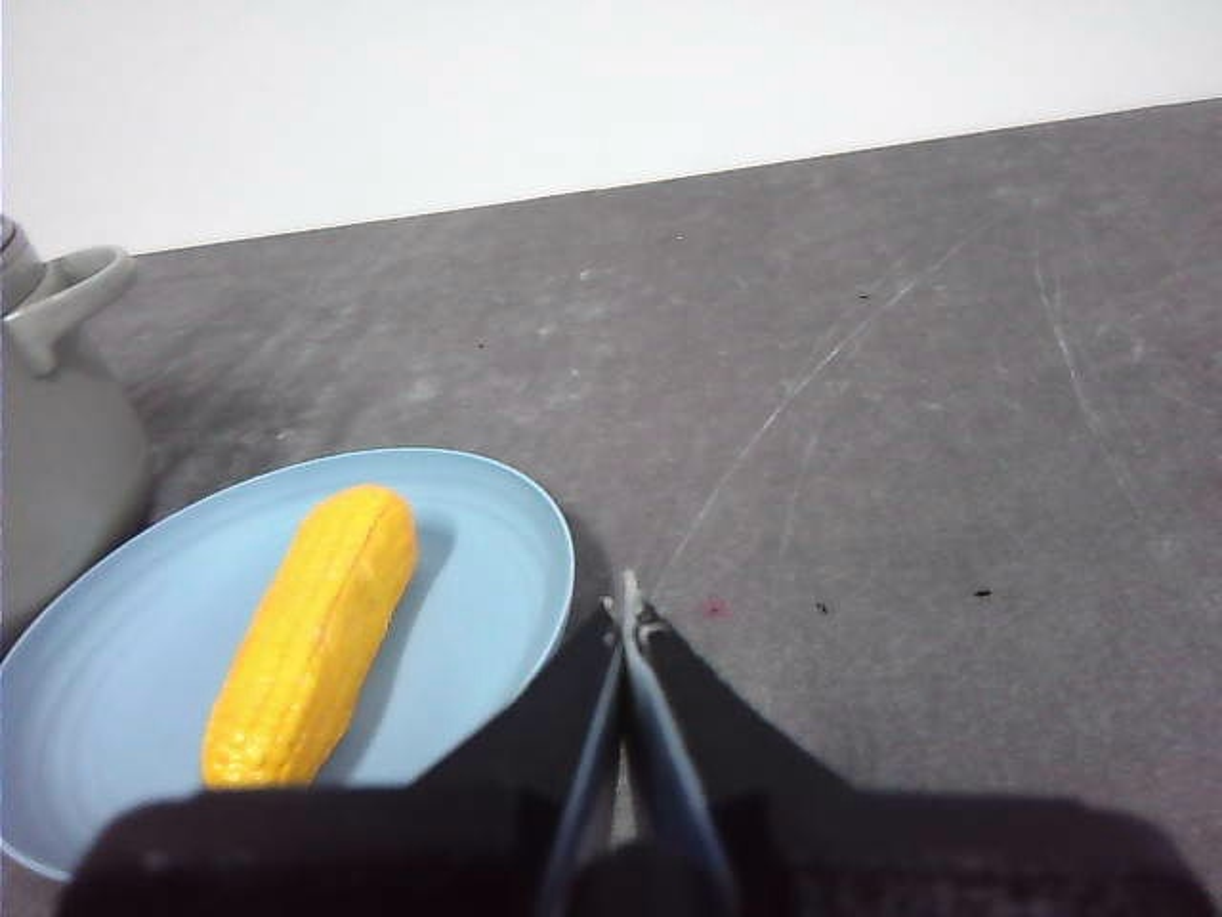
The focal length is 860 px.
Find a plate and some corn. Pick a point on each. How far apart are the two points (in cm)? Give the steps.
Plate: at (111, 679), depth ≈ 31.0 cm
Corn: at (287, 702), depth ≈ 24.9 cm
Offset across the image ≈ 8.8 cm
Depth offset = 31.0 - 24.9 = 6.1 cm
Straight-line distance = √(offset across the image² + depth offset²) = √(8.8² + 6.1²) = 10.7 cm
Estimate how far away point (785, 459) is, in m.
0.370
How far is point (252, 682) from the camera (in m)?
0.254
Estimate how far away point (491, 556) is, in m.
0.338
